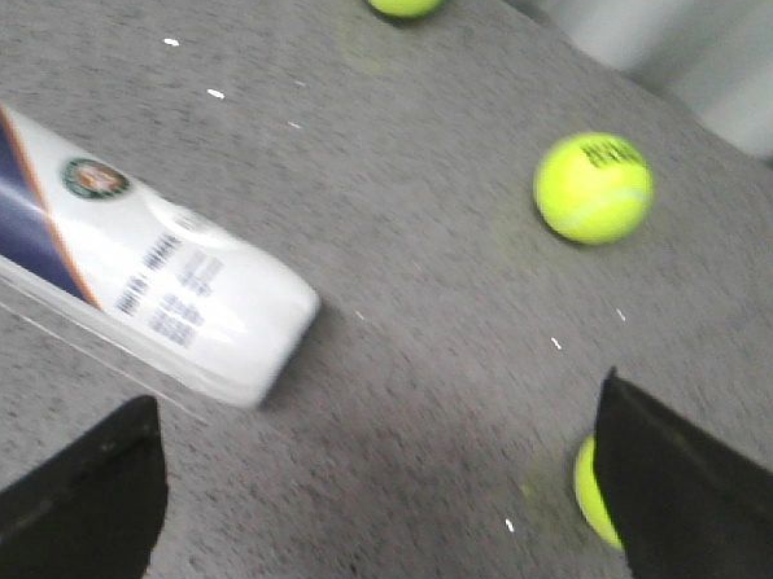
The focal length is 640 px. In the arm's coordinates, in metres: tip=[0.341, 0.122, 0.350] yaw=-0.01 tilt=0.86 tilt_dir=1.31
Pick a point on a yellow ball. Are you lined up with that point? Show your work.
Yellow ball: at (593, 184)
Where the gripper would land if lowered straight down: (255, 528)
Gap right in the picture: about 0.177 m
Gap up in the picture: about 0.182 m
Picture right, in the arm's axes = (cos(yaw), sin(yaw)) = (cos(-0.01), sin(-0.01)) = (1.000, -0.010)
Picture up, in the arm's axes = (-sin(yaw), cos(yaw)) = (0.010, 1.000)
Move = gap right * picture right + gap up * picture up = 0.177 * (1.000, -0.010) + 0.182 * (0.010, 1.000) = (0.179, 0.180) m
Target = tip + move = (0.341, 0.122) + (0.179, 0.180) = (0.520, 0.302) m
Length of the move = sqrt(0.179^2 + 0.180^2) = 0.254 m
Lined up (within 0.02 m)? 0.254 >= 0.02, so no
